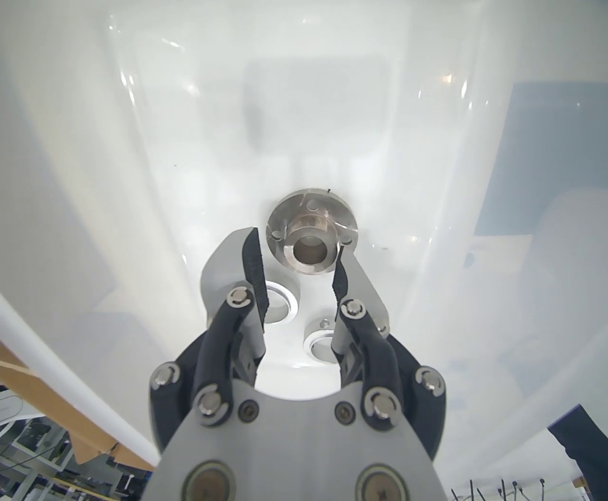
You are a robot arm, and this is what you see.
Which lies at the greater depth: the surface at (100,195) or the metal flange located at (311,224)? surface at (100,195)
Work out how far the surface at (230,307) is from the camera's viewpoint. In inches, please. 3.4
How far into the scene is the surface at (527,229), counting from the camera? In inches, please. 5.1
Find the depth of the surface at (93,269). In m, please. 0.183
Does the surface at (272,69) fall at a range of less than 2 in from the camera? no
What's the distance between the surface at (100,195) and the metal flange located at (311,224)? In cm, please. 15.0
